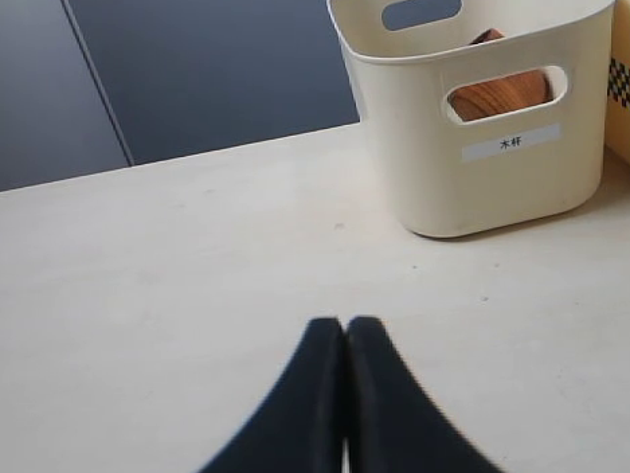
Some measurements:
[request] Report the depth difference of the wooden cup seen at (500, 94) with respect to point (329, 403). Use millimetres.
[reply] 458mm
[request] How far does point (505, 156) lie from the point of view of this shot, in millimetres?
[reply] 461mm
[request] How far from the camera would you say point (276, 419) is, in millimetres?
[reply] 84mm
[request] Work out which of point (602, 337) and point (325, 57) is closer to the camera.
[reply] point (602, 337)
[request] Measure how far the wooden cup seen at (500, 94) and point (276, 419) are from each other. Use millimetres.
[reply] 512mm
